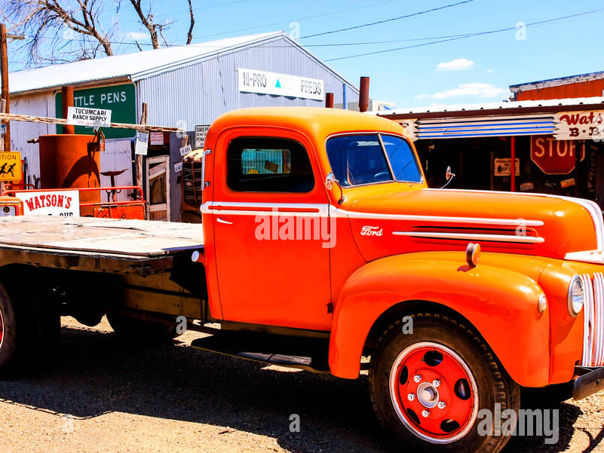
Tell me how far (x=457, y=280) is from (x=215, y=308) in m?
2.10

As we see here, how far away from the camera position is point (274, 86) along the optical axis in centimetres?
2781

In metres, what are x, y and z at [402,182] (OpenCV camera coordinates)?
(0.76, -0.33, 5.78)

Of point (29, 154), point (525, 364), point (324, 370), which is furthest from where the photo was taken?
point (29, 154)

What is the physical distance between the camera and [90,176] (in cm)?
1568

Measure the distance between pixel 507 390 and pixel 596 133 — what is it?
10.6 metres

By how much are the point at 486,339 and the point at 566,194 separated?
12.8 meters

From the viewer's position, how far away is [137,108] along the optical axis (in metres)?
22.8

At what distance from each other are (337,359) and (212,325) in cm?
185

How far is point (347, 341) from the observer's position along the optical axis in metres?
4.80

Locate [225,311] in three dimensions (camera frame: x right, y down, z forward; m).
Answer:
(-0.58, 0.65, 5.67)

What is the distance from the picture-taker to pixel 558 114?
13.9m

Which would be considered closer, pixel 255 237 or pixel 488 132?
pixel 255 237

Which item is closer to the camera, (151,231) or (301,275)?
(301,275)

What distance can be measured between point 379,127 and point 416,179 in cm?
52

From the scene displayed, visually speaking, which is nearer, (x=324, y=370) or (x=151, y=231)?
(x=324, y=370)

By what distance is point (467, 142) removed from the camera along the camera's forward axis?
17224 mm

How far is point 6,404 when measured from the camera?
19.4 ft

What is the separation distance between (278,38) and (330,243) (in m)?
23.9

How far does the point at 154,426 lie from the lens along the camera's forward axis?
5.37 meters

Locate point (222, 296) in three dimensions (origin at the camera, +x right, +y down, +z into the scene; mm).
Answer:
(-605, 530, 5671)

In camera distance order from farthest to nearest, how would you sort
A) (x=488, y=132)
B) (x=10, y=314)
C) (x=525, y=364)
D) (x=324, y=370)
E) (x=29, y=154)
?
(x=29, y=154) → (x=488, y=132) → (x=10, y=314) → (x=324, y=370) → (x=525, y=364)

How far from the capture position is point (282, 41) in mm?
28235
